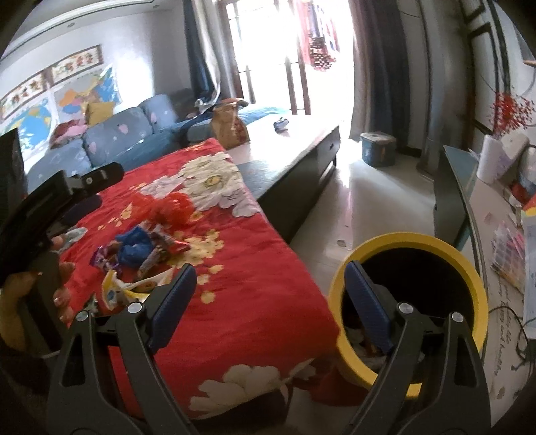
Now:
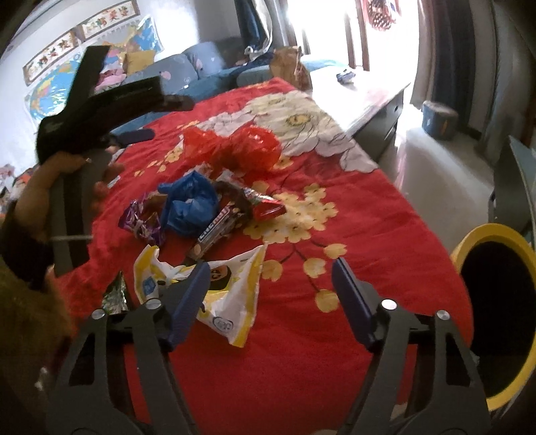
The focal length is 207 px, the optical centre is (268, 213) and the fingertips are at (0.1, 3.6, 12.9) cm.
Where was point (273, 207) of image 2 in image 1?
[181, 246]
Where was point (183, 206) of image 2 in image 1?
[131, 249]
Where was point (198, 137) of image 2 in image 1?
[141, 200]
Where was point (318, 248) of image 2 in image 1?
[206, 268]
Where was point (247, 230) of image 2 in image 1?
[169, 261]
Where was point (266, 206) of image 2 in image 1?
[176, 246]
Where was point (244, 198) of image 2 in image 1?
[165, 242]
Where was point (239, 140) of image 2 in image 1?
[164, 203]
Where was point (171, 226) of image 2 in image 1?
[124, 261]
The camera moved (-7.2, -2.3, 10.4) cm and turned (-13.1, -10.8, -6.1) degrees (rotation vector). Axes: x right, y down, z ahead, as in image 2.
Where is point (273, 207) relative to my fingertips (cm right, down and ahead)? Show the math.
In image 1: (181, 246)
Lens distortion: too large to triangulate
Estimated depth ≈ 18.0 cm
Right of the camera = (x − centre x) × depth ÷ focal length = (273 − 268) × 18.0 ÷ 207 = 0.4 cm
Down from the camera = (y − centre y) × depth ÷ focal length = (207 − 213) × 18.0 ÷ 207 = -0.5 cm
Offset = (right, down, depth) − fingertips = (0.4, -0.5, 18.0) − (0.1, 3.6, 12.9) = (0.3, -4.1, 5.1) cm
If I closed now, would that point be between the fingertips? no
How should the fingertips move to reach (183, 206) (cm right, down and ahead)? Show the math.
In image 1: (131, 249)
Lens distortion: too large to triangulate
Estimated depth ≈ 19.0 cm
Right of the camera ≈ -8.3 cm
Down from the camera ≈ -0.6 cm
Offset = (right, down, depth) − fingertips = (-8.3, -0.6, 19.0) − (0.1, 3.6, 12.9) = (-8.4, -4.2, 6.1) cm
If I closed now, would that point be between the fingertips? no
